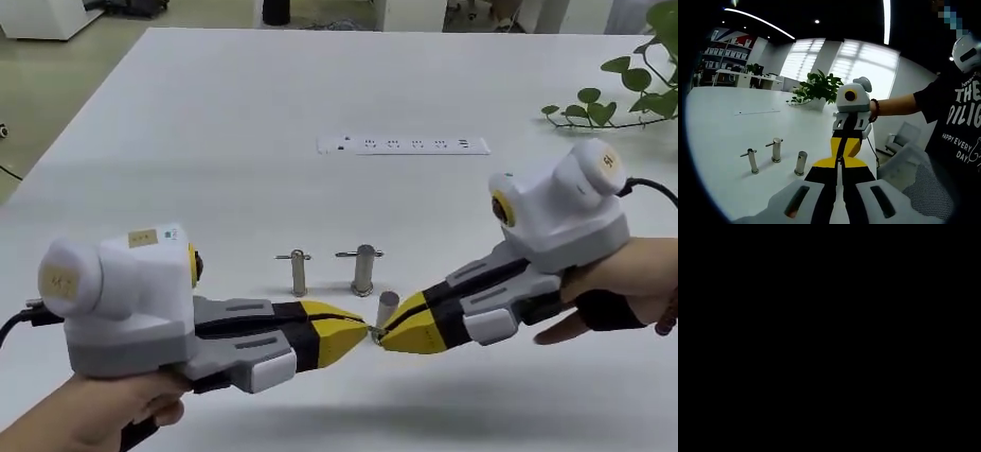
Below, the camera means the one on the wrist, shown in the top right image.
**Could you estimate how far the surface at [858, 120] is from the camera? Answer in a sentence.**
The camera sees the surface at [858, 120] at a depth of 202 millimetres.

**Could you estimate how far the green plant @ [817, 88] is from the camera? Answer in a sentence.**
The camera sees the green plant @ [817, 88] at a depth of 801 millimetres.

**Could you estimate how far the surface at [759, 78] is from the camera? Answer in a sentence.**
The camera sees the surface at [759, 78] at a depth of 2781 millimetres.

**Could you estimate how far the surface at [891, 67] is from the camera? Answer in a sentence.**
The camera sees the surface at [891, 67] at a depth of 2177 millimetres.

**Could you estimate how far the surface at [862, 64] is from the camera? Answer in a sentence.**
The camera sees the surface at [862, 64] at a depth of 2428 millimetres.

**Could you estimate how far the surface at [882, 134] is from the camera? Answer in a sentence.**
The camera sees the surface at [882, 134] at a depth of 2315 millimetres.

